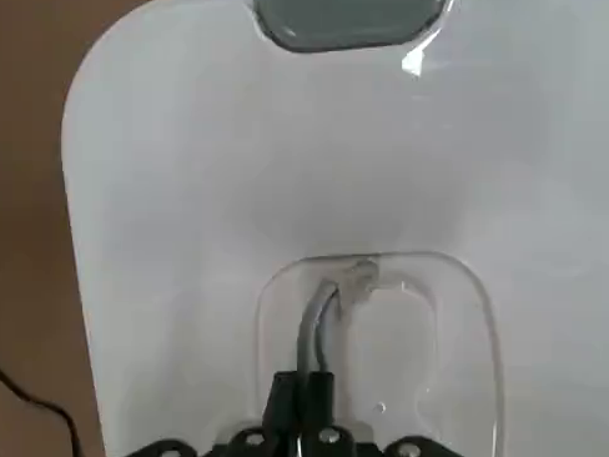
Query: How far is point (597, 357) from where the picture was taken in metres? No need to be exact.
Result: 0.17 m.
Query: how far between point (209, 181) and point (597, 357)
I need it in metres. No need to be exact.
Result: 0.15 m.
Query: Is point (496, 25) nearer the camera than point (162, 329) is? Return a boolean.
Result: True
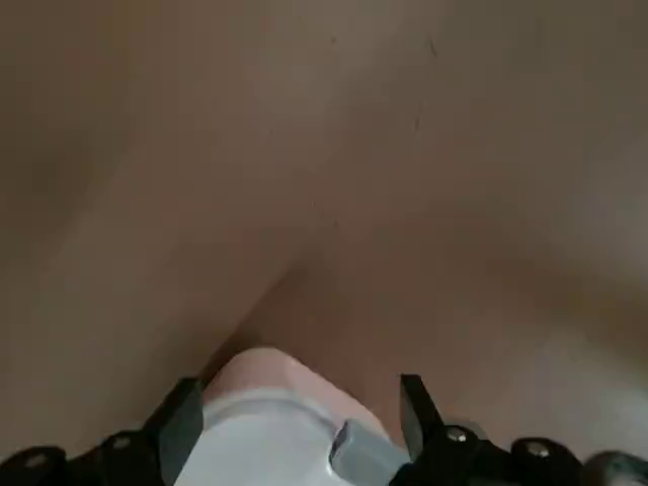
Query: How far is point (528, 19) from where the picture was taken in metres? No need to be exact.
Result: 0.39 m.
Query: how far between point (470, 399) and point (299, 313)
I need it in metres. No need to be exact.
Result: 0.23 m.
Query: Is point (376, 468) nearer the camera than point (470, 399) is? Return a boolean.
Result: True
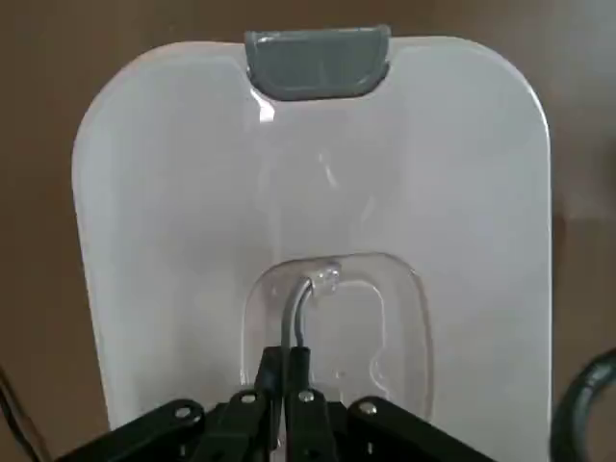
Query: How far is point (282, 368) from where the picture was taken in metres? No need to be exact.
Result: 0.13 m.
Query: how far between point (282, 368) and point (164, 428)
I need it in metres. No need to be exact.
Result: 0.04 m.
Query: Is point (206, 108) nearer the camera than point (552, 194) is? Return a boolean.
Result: True
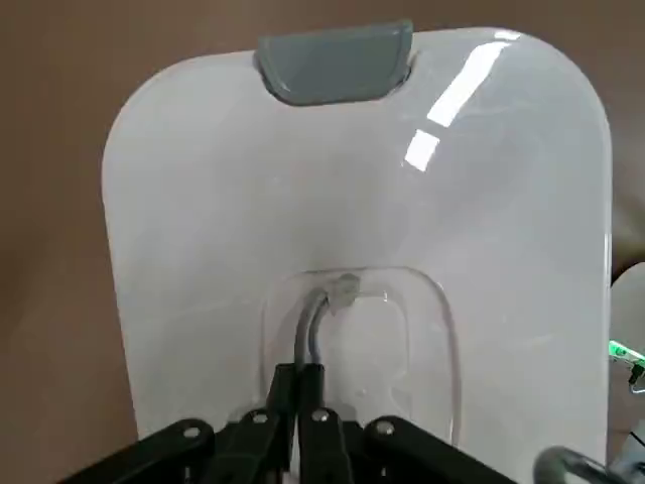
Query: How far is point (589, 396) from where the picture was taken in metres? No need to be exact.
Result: 0.17 m.
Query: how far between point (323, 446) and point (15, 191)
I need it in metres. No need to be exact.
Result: 0.45 m.
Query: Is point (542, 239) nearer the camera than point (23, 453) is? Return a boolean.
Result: True
